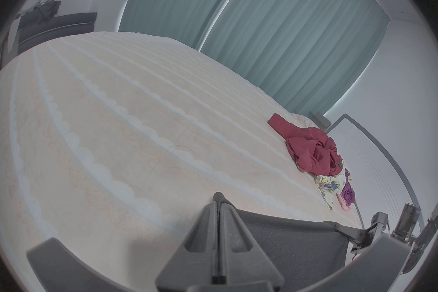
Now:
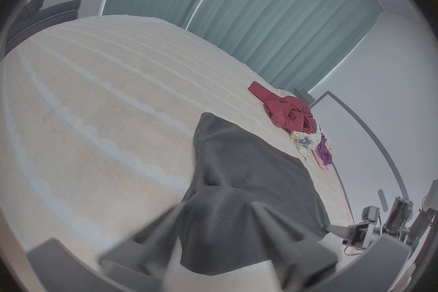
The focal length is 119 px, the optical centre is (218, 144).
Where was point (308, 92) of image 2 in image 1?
[324, 115]
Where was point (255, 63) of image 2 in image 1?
[269, 87]
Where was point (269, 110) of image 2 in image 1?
[294, 151]
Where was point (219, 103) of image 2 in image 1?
[236, 158]
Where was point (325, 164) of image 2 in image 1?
[348, 204]
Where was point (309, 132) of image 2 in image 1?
[336, 173]
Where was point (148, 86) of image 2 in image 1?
[131, 142]
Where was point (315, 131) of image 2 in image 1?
[340, 170]
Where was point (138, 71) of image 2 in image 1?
[123, 112]
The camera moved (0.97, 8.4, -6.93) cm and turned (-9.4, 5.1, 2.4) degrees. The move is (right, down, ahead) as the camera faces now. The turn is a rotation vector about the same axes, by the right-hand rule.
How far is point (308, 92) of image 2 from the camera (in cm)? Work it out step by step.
In image 1: (324, 115)
Lens distortion: too large to triangulate
Estimated depth ≈ 134.4 cm
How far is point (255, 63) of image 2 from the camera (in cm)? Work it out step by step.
In image 1: (269, 87)
Lens distortion: too large to triangulate
Estimated depth ≈ 126.7 cm
